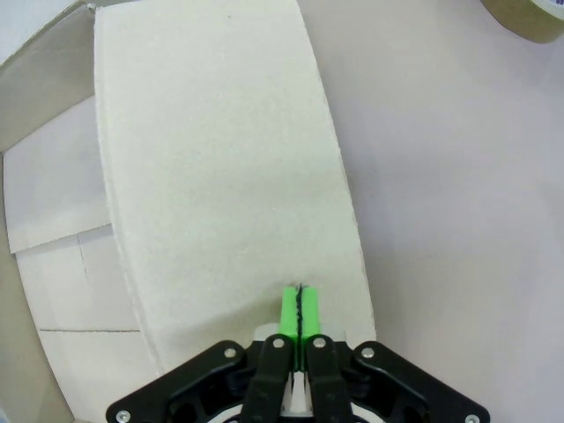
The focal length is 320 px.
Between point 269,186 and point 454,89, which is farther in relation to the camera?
point 454,89

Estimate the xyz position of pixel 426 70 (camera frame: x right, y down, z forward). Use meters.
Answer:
(0.107, -0.111, 0.199)

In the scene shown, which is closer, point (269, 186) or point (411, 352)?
point (269, 186)

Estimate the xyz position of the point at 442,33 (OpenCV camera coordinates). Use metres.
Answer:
(0.126, -0.147, 0.194)

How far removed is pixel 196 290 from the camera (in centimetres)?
13.7

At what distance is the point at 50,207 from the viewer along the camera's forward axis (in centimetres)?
25.4

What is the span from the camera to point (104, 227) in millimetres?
245

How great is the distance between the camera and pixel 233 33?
13.5 cm

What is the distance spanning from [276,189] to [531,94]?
231 millimetres

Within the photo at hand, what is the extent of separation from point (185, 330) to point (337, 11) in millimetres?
242

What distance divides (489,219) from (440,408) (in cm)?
17.9

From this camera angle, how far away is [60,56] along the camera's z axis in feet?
0.546

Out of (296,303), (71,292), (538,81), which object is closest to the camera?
(296,303)

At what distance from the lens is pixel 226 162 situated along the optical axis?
136 mm

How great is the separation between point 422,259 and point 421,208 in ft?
0.120

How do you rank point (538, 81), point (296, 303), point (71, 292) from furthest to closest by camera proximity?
point (71, 292) > point (538, 81) > point (296, 303)

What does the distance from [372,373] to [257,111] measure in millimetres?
117

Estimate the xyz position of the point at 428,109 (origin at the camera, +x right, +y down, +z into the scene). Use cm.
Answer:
(10.6, -8.0, 20.1)

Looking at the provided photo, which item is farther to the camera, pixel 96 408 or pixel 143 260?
pixel 96 408

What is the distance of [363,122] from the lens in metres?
0.210

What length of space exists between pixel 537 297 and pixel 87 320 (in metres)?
0.409

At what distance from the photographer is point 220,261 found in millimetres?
137

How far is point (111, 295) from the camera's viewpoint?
249 mm
